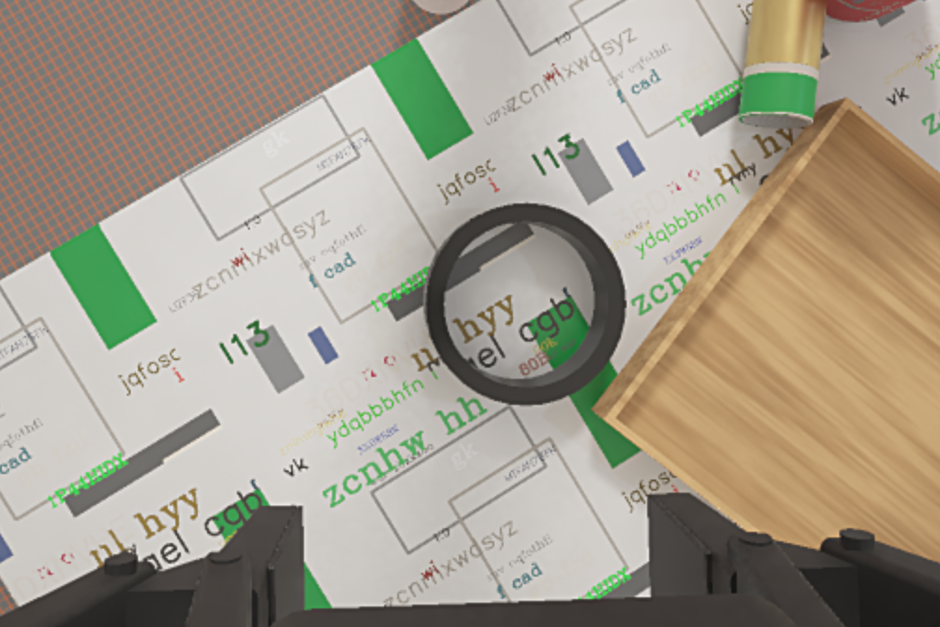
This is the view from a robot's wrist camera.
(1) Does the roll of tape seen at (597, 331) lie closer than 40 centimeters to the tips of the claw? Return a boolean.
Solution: true
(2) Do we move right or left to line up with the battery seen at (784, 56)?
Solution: right
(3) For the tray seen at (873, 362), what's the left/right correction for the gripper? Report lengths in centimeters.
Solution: right: 21.7
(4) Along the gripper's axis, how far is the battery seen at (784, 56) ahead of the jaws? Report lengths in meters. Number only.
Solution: 0.208
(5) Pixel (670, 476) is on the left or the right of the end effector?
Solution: right
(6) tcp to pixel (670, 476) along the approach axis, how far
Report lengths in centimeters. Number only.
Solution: 23.9
